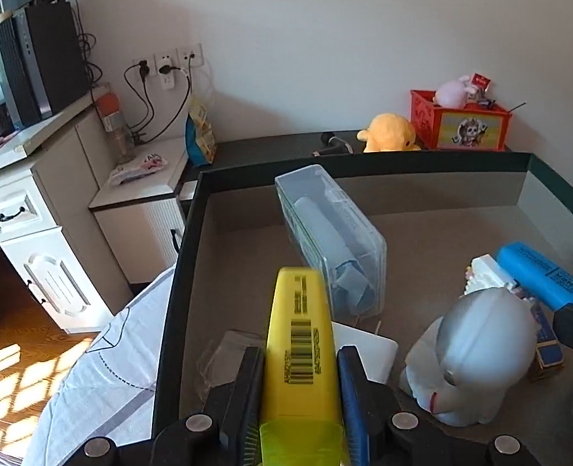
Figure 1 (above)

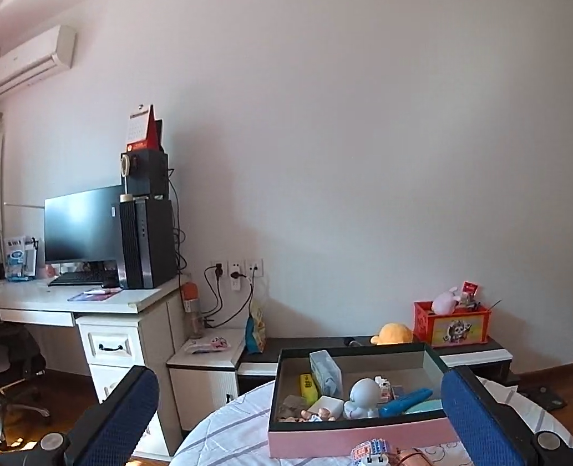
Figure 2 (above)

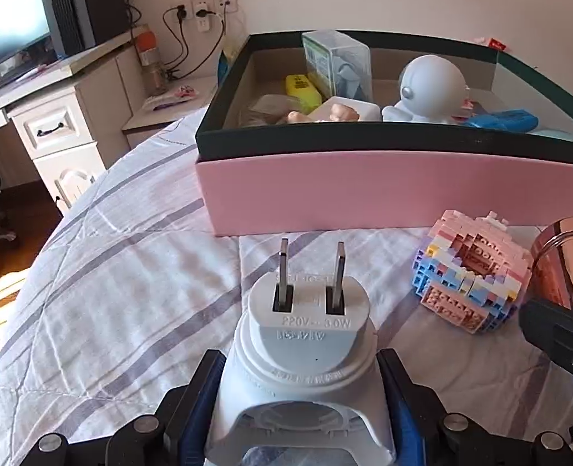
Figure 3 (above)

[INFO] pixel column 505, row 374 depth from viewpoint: 10.7 cm
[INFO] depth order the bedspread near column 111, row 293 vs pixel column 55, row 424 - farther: The bedspread near column 111, row 293
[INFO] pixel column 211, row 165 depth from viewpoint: 14.9 cm
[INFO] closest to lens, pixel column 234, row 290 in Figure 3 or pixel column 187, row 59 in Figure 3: Pixel column 234, row 290 in Figure 3
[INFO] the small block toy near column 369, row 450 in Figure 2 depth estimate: 32.2 cm
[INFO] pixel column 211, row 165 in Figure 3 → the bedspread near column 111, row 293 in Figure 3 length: 7.8 cm
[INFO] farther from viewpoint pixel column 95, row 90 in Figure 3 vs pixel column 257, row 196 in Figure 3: Pixel column 95, row 90 in Figure 3
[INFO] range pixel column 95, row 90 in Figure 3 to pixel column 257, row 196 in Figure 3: 98.4 cm
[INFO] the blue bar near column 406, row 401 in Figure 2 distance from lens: 42.9 cm
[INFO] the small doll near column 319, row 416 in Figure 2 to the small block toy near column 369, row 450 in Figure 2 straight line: 10.0 cm
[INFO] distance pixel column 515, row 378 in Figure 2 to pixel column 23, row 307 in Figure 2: 223.1 cm
